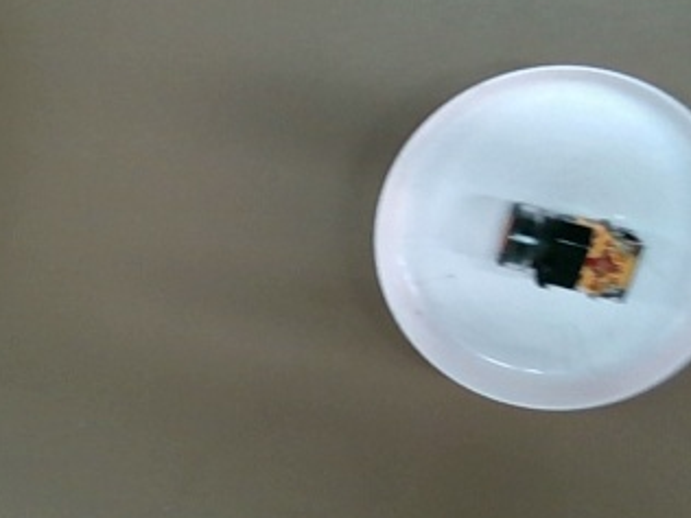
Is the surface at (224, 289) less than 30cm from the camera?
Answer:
Nope.
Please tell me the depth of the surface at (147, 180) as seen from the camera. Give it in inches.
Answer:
19.3in.
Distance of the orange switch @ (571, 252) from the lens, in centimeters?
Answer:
43.0cm.
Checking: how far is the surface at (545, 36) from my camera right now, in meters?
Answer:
0.429m.
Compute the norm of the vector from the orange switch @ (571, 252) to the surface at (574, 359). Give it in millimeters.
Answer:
74mm.
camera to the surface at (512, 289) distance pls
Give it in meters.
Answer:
0.468m.
